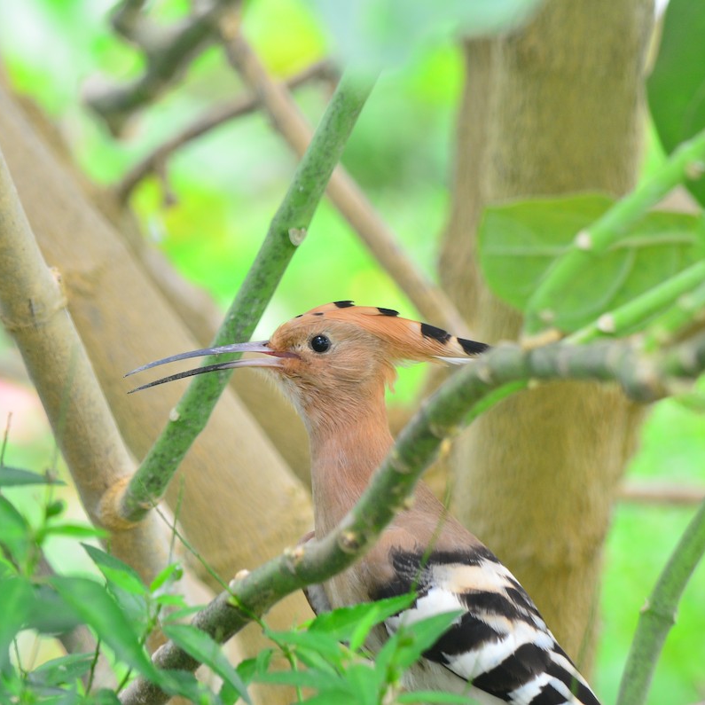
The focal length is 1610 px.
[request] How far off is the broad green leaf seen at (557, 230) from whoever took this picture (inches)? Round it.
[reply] That's 24in.
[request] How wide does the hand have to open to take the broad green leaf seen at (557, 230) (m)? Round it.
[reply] My estimate is 0.05m.
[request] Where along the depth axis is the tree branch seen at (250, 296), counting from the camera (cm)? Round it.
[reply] Looks like 52cm.
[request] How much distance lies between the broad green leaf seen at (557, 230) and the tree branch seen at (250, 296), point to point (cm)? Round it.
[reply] Roughly 15cm in a straight line.
